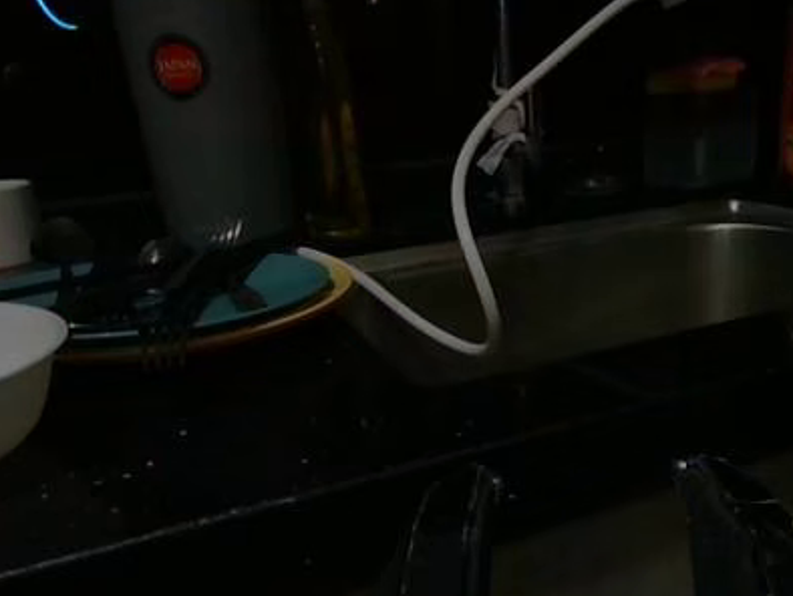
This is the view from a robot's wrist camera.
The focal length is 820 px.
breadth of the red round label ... 3.9cm.
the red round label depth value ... 61.9cm.
